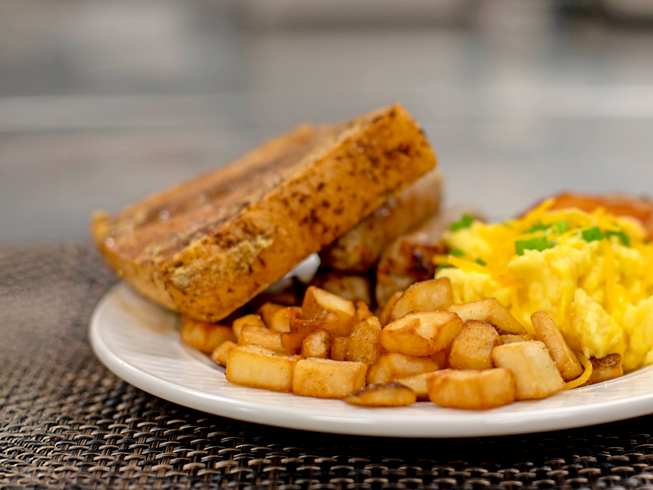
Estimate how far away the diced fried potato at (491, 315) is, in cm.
51.4
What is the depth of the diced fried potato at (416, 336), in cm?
50.0
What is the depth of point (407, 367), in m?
0.498
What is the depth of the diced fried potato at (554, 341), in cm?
50.5
